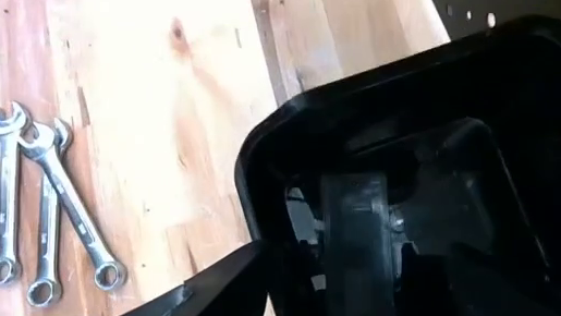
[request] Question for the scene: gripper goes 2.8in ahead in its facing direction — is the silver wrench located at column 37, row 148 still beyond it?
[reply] Yes
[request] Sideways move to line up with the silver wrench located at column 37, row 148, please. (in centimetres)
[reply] 18.7cm to the left
